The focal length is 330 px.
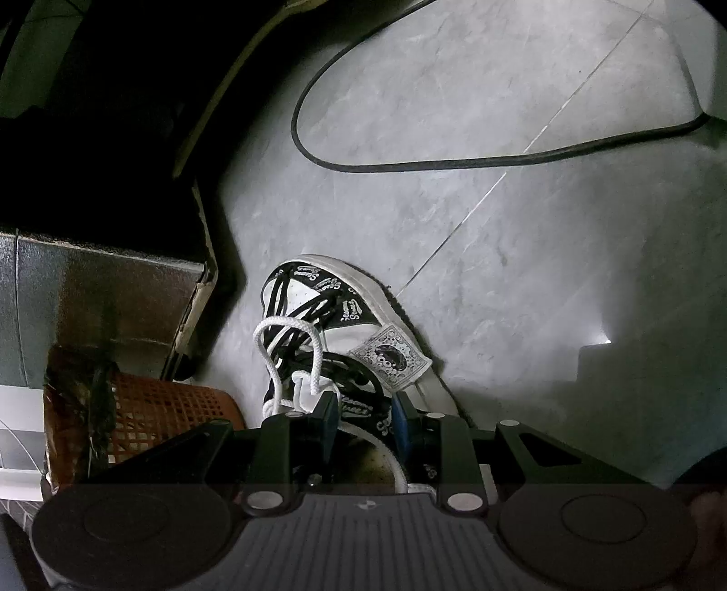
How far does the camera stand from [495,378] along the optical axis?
219 mm

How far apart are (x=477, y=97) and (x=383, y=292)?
0.666ft

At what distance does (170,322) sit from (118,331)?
0.267ft

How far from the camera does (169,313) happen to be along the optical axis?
415mm

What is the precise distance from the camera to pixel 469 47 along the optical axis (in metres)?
0.248

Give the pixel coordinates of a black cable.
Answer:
(409, 166)

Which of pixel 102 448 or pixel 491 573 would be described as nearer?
pixel 491 573

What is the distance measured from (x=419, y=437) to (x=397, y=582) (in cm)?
6.1

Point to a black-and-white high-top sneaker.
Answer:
(317, 291)

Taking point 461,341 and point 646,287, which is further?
point 461,341

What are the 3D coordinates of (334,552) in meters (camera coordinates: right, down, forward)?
(-0.004, 0.036, 0.043)

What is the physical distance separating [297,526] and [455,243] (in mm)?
237

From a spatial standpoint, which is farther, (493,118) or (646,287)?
(493,118)

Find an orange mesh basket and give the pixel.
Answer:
(172, 409)

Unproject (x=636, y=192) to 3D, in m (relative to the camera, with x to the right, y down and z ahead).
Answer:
(0.183, -0.085, 0.157)

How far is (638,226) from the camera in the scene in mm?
157

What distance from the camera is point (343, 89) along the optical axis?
0.369m

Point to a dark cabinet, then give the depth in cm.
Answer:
(114, 291), 33.7 cm

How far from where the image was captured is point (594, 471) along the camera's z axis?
2.27 inches

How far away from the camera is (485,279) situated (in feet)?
0.761

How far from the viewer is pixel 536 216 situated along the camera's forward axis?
208 millimetres
